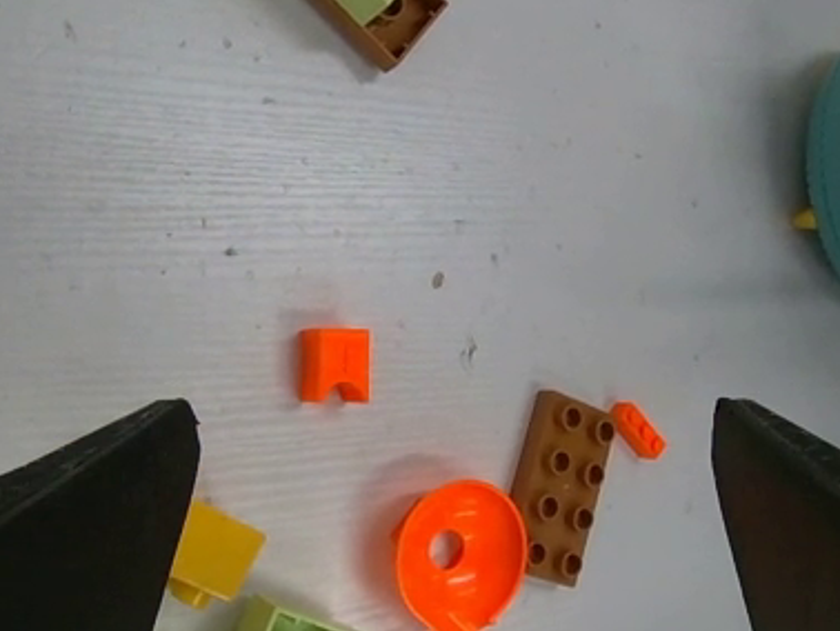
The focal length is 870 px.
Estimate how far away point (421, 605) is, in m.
0.265
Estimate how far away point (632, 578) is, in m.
0.332
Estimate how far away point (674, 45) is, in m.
0.362
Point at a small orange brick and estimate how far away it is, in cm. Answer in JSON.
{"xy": [636, 432], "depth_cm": 32.6}
